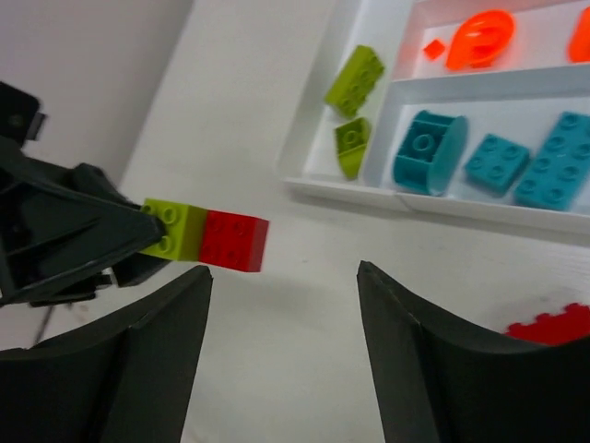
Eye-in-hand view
Input: Hit the lime brick at (182, 221) sideways toward the farthest side edge of the frame. Which way is that, left or right?
A: left
B: right
Output: B
Input: Which half of a mirrored copy of this photo contains the lime brick at (182, 221), right or left?
A: right
B: left
Output: A
Input: Because of the white compartmented plastic tray at (514, 99), which side of the frame is the safe lane, right or left?
A: left
B: right
Output: A
Input: The white compartmented plastic tray at (514, 99) lands on which side, left or right, if the image is flipped top-to-bottom?
A: right
B: left
Output: A
